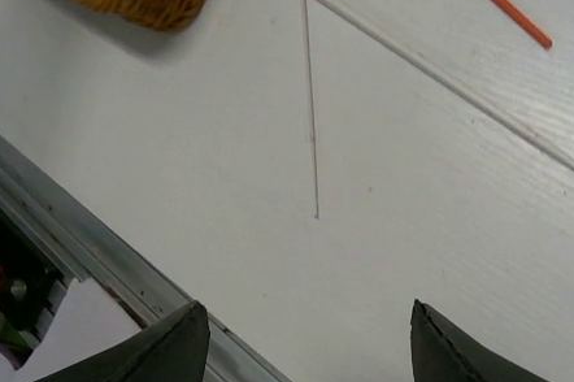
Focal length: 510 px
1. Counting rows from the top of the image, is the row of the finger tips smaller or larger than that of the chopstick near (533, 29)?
Larger
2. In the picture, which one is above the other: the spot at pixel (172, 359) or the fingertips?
The fingertips
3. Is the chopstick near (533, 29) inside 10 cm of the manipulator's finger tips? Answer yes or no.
No
